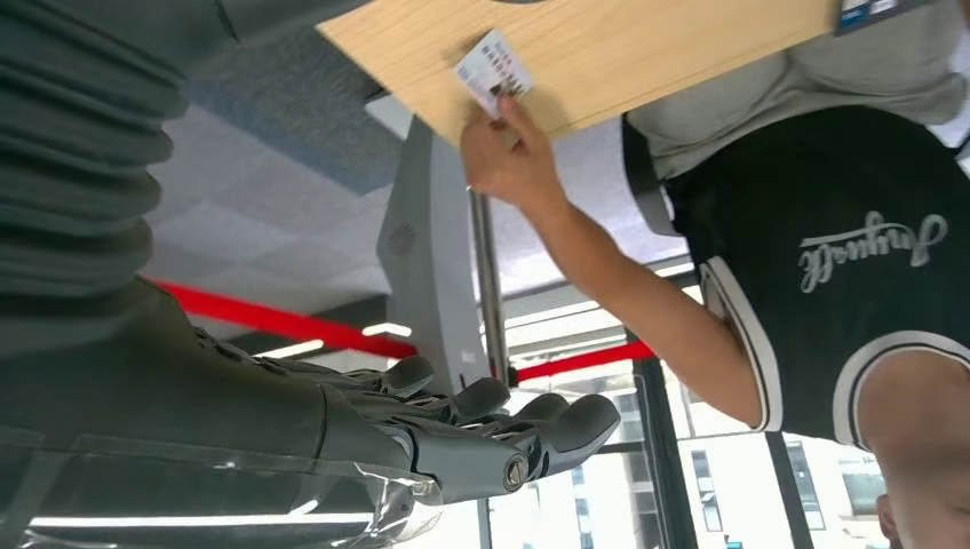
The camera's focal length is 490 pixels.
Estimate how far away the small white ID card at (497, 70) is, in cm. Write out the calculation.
True span ~ 5.5 cm
Edges: (470, 93), (514, 56)
Apparent span = sqrt((514 - 470)**2 + (93 - 56)**2) = 57 px
Depth = focal length * true span / apparent span = 490 * 5.5 / 57 = 47.3 cm
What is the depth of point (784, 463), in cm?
300.7
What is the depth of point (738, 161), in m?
0.736
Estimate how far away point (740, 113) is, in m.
0.742
